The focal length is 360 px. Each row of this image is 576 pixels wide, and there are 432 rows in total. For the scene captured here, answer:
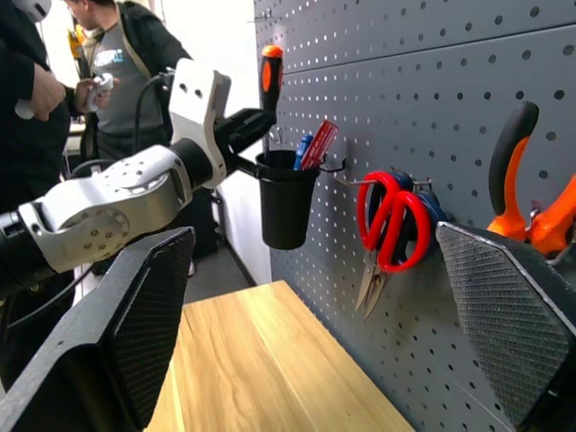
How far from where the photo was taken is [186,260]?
0.097 metres

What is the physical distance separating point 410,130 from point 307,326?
37.6cm

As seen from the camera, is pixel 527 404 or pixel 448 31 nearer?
pixel 527 404

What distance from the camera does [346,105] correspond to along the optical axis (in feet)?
1.382

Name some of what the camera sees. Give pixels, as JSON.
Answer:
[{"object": "black cup", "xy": [286, 195]}]

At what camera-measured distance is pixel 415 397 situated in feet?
1.333

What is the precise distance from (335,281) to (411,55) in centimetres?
33.9

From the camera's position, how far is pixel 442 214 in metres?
0.298

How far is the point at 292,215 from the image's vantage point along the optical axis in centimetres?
45.3

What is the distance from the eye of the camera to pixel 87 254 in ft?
0.911

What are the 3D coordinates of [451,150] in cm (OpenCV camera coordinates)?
(14.0, -5.3, 29.1)

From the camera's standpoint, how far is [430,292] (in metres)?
0.345

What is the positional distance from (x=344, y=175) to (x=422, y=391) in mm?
268

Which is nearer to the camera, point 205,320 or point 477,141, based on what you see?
point 477,141

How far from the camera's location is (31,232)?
0.258 meters

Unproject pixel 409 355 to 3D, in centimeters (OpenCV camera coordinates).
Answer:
(14.5, 16.2, 40.3)

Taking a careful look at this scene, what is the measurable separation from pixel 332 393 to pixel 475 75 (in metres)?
0.391

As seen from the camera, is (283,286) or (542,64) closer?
(542,64)
